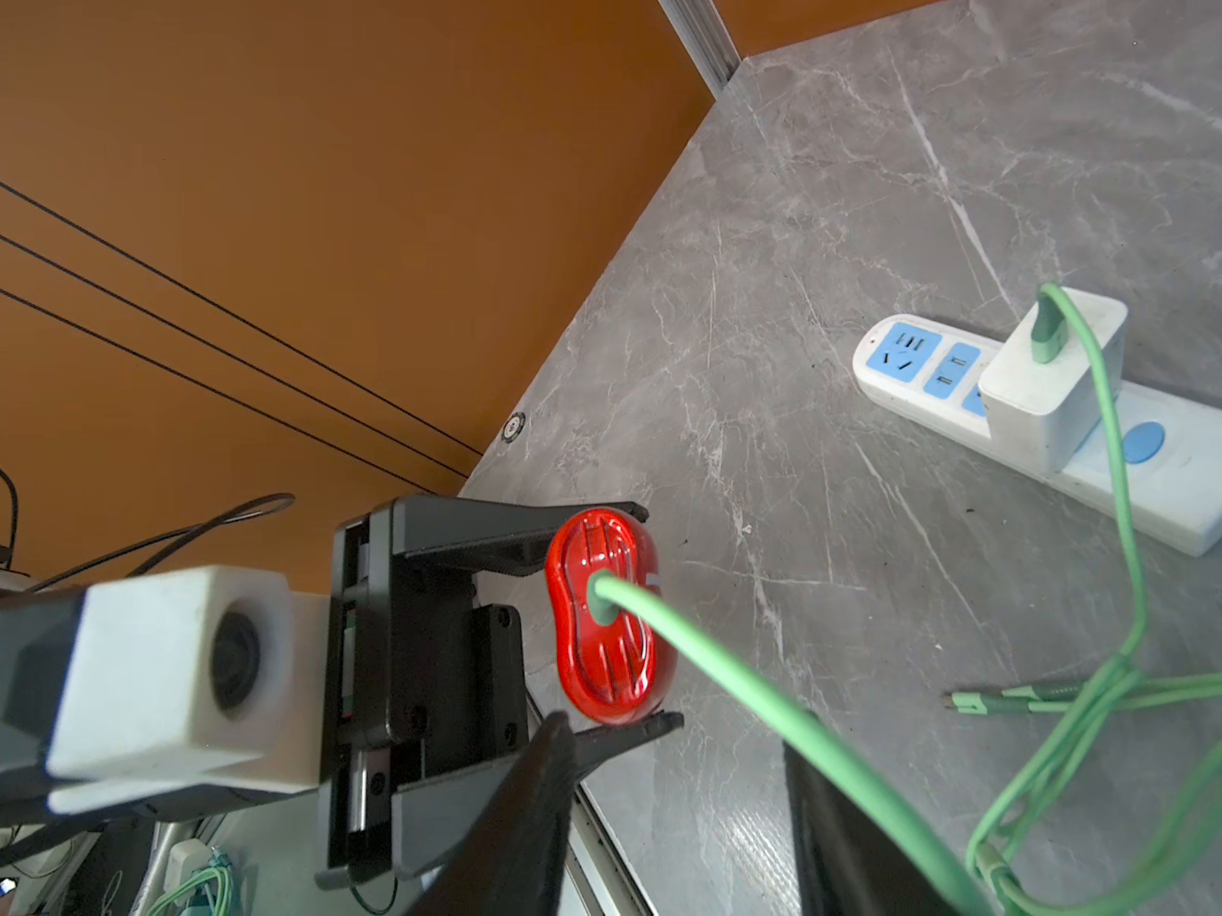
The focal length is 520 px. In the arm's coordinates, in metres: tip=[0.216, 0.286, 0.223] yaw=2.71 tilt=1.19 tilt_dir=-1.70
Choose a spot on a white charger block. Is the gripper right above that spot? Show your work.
White charger block: at (1050, 379)
Where the gripper would land: (956, 805)
Gap right in the image ≈ 0.090 m
Gap up in the image ≈ 0.126 m
Image right, in the arm's axes = (cos(yaw), sin(yaw)) = (cos(2.71), sin(2.71)) = (-0.908, 0.418)
Image up, in the arm's axes = (-sin(yaw), cos(yaw)) = (-0.418, -0.908)
Move = gap right × image right + gap up × image up = 0.090 × (-0.908, 0.418) + 0.126 × (-0.418, -0.908) = (-0.134, -0.077) m
Goal = tip + move = (0.216, 0.286) + (-0.134, -0.077) = (0.082, 0.209) m
Length of the move = √((-0.134)² + (-0.077)²) = 0.155 m
Lined up (within 0.02 m)? 0.155 ≥ 0.02, so no
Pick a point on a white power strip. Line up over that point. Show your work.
White power strip: at (1187, 466)
Where the gripper would land: (956, 805)
Gap right in the image ≈ 0.126 m
Gap up in the image ≈ 0.105 m
Image right, in the arm's axes = (cos(yaw), sin(yaw)) = (cos(2.71), sin(2.71)) = (-0.908, 0.418)
Image up, in the arm's axes = (-sin(yaw), cos(yaw)) = (-0.418, -0.908)
Move = gap right × image right + gap up × image up = 0.126 × (-0.908, 0.418) + 0.105 × (-0.418, -0.908) = (-0.158, -0.043) m
Goal = tip + move = (0.216, 0.286) + (-0.158, -0.043) = (0.058, 0.243) m
Length of the move = √((-0.158)² + (-0.043)²) = 0.164 m
Lined up before moving (within 0.02 m)? 0.164 ≥ 0.02, so no
